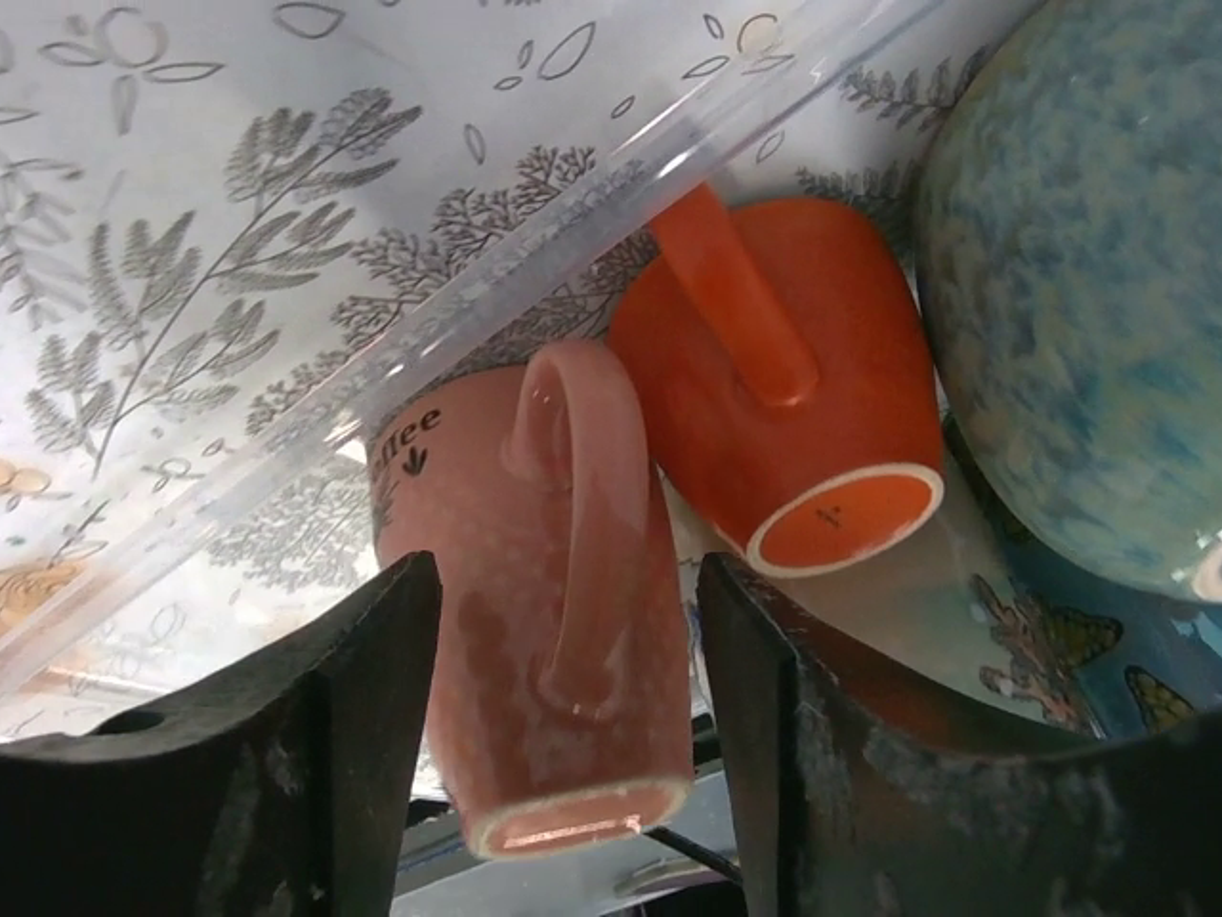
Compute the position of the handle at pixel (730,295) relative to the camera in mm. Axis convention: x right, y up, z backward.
26, 29, -137
